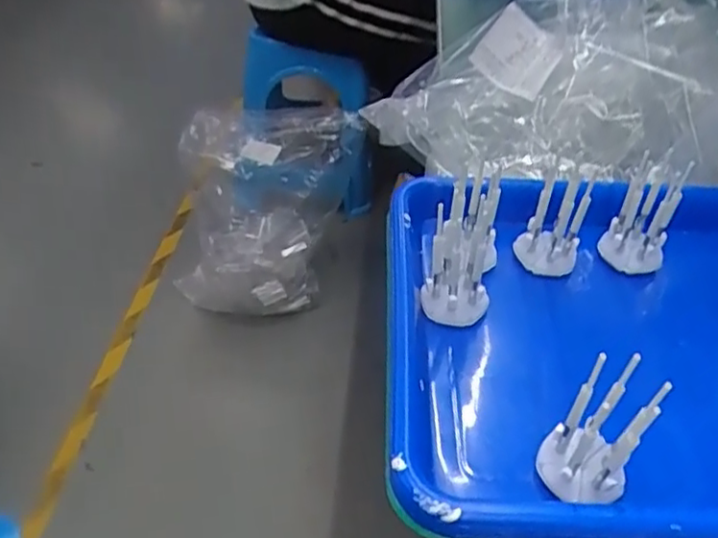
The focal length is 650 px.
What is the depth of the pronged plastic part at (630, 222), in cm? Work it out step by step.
Edge pixels: (672, 151), (613, 268)
True size ≈ 8.2 cm
Size in pixels = √((672 − 613)² + (268 − 151)²) = 131 px
Depth = focal length × true size ÷ size in pixels = 650 × 8.2 ÷ 131 = 40.7 cm
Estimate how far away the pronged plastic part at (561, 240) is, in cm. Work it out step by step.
Edge pixels: (574, 172), (548, 276)
True size ≈ 6.8 cm
Size in pixels = √((574 − 548)² + (276 − 172)²) = 107 px
Depth = focal length × true size ÷ size in pixels = 650 × 6.8 ÷ 107 = 41.3 cm
